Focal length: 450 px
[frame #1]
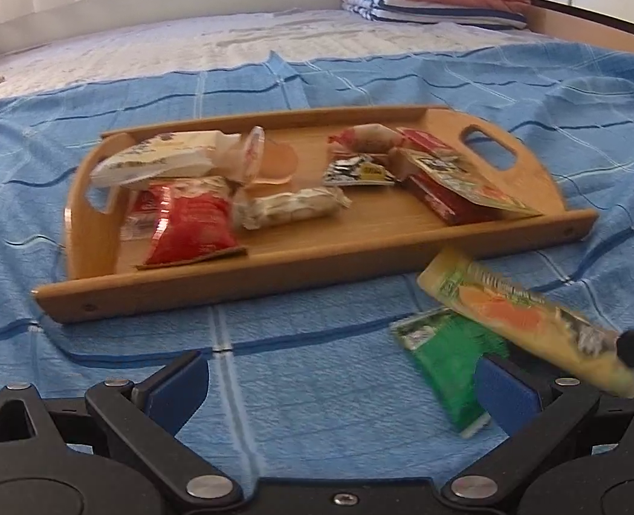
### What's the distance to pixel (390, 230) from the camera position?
approx. 0.297 metres

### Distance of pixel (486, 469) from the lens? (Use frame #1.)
approx. 0.063 metres

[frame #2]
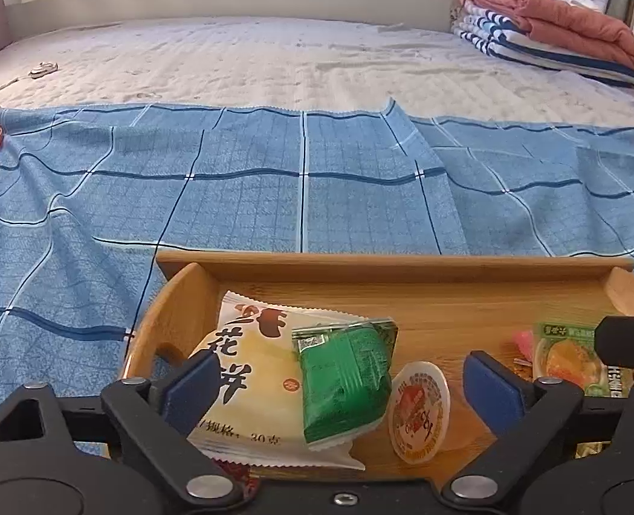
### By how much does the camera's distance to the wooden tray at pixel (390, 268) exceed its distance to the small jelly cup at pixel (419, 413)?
approx. 0.106 metres

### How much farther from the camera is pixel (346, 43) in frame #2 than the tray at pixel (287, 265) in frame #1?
0.727 metres

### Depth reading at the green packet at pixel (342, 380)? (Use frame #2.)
approx. 0.176 metres

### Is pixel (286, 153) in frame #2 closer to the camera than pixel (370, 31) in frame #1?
yes

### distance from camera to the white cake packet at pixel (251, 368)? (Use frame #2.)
approx. 0.198 metres

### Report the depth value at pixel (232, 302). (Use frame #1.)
approx. 0.246 metres

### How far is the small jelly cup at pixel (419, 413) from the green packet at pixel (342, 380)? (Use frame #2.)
approx. 0.043 metres

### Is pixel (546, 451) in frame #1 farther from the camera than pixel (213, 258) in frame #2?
no

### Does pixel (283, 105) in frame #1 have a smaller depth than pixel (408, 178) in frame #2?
no

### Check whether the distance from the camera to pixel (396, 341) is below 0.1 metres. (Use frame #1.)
no

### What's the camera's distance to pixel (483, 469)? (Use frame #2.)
approx. 0.063 metres

